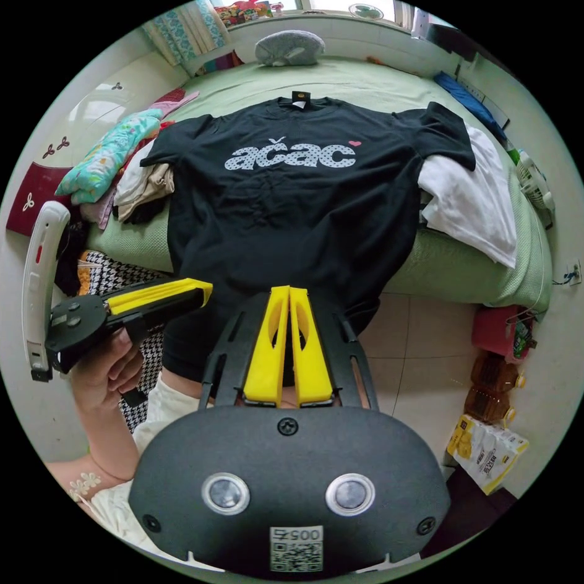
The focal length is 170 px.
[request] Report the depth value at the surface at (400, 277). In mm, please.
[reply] 331
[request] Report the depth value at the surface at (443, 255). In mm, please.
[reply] 271
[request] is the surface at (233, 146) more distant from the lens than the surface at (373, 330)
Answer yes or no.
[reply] No.
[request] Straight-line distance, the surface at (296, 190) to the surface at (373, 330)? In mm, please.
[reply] 733
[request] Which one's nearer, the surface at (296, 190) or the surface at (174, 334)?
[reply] surface at (174, 334)
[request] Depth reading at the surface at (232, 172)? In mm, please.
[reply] 371
